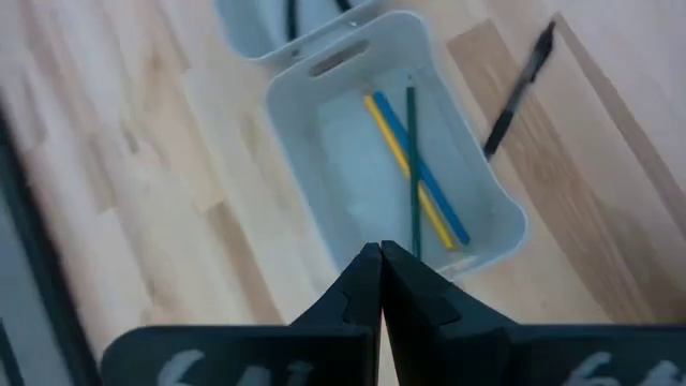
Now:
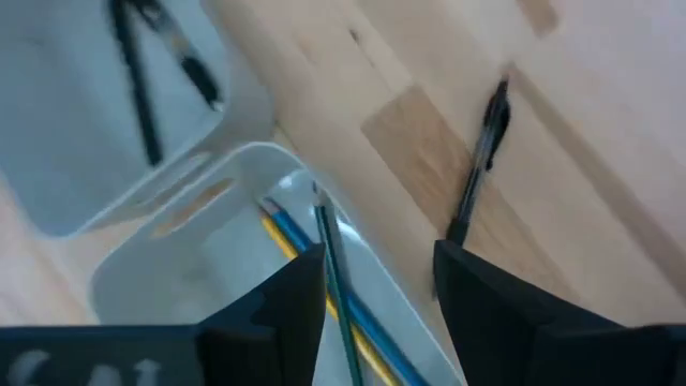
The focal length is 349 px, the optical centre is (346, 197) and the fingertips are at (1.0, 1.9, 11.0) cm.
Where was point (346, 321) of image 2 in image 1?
[415, 181]
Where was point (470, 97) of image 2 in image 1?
[526, 31]
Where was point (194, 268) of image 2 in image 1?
[307, 128]
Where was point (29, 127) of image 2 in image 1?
out of view
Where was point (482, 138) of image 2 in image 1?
[531, 59]
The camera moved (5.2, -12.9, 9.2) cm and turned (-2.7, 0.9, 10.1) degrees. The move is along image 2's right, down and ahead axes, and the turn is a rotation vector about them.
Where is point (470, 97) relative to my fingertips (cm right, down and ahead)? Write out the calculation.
In image 1: (526, 31)
Lens distortion: small
Corrected for the turn = (526, 31) rotated by (2.7, -0.9, -10.1) degrees = (490, -18)
Disparity in y = -18 - 97 = -115 px
Pixels from centre = -18 - 197 = -215 px
Depth = (focal length * move down - pixels from centre * move ahead) / disparity = (349 * (-12.9) - (-215) * 9.2) / (-115) = (-4502.1 - (-1978)) / (-115) = -2524.1 / (-115) = 21.9 cm
Right of the camera = (x - centre x) * depth / focal length = (470 - 346) * 21.9 / 349 = 7.8 cm
Down from the camera = (y - centre y) * depth / focal length = (97 - 197) * 21.9 / 349 = -6.3 cm
From the fingertips = (right, down, depth) - fingertips = (7.8, -6.3, 21.9) - (1.0, 1.9, 11.0) = (6.8, -8.2, 10.9) cm
Between the fingers? no
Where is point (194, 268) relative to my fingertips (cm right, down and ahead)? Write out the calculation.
In image 1: (307, 128)
Lens distortion: small
Corrected for the turn = (307, 128) rotated by (2.7, -0.9, -10.1) degrees = (288, 119)
Disparity in y = 119 - 268 = -149 px
Pixels from centre = 119 - 197 = -78 px
Depth = (focal length * move down - pixels from centre * move ahead) / disparity = (349 * (-12.9) - (-78) * 9.2) / (-149) = (-4502.1 - (-717.6)) / (-149) = -3784.5 / (-149) = 25.4 cm
Right of the camera = (x - centre x) * depth / focal length = (194 - 346) * 25.4 / 349 = -11.1 cm
Down from the camera = (y - centre y) * depth / focal length = (268 - 197) * 25.4 / 349 = 5.2 cm
From the fingertips = (right, down, depth) - fingertips = (-11.1, 5.2, 25.4) - (1.0, 1.9, 11.0) = (-12.1, 3.3, 14.4) cm
Between the fingers? no
